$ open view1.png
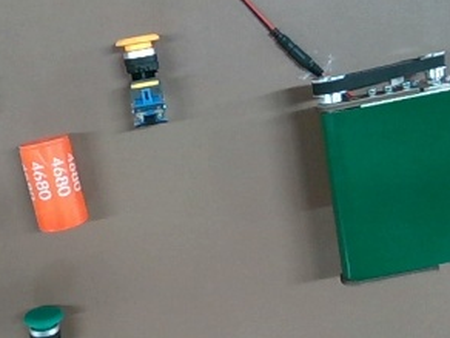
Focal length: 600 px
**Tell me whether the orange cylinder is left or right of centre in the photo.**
left

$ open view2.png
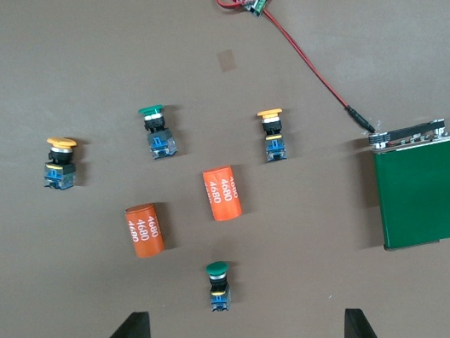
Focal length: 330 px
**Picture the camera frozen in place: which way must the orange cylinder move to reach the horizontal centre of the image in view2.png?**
right

